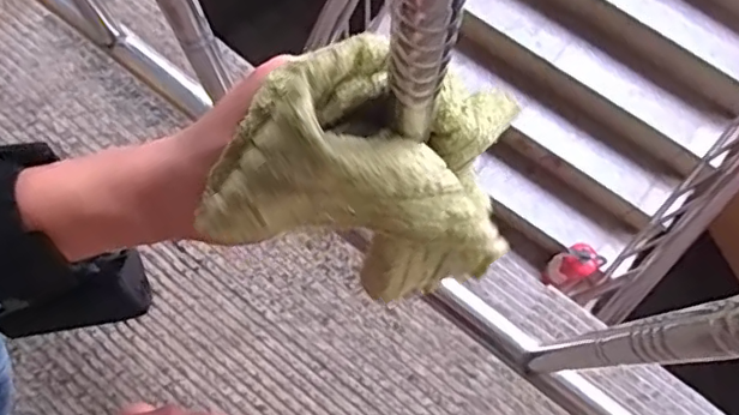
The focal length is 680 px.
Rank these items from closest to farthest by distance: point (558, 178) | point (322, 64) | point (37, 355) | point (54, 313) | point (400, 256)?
point (322, 64)
point (400, 256)
point (54, 313)
point (37, 355)
point (558, 178)

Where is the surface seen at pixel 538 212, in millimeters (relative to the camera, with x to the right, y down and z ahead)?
(710, 23, 2852)

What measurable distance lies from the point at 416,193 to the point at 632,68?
260.3cm

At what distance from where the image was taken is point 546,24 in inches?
102.71

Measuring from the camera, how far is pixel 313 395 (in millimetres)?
635

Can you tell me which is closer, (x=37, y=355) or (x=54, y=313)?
(x=54, y=313)

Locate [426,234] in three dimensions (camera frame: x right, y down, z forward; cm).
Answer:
(2.2, 1.0, 25.8)

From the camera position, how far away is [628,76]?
2.620 meters

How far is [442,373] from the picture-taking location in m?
0.637

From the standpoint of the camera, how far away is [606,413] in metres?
0.462

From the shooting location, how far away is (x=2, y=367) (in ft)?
1.272

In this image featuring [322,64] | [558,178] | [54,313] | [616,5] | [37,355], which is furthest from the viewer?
[558,178]

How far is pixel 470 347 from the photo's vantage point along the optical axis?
25.29 inches

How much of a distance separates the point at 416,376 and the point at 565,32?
7.420ft

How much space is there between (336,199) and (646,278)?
2.117 meters

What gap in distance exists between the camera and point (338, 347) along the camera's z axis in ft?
2.120

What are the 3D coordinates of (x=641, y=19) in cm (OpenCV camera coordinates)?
(99.5, -68.8, 248.0)

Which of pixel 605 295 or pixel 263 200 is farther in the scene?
pixel 605 295

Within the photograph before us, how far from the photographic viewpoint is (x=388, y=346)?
0.645 m

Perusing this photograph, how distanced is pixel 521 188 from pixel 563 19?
70.9cm

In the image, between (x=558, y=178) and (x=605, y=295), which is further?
(x=558, y=178)

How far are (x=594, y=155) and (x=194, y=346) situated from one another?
231.2 cm

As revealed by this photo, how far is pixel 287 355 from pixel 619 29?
90.01 inches
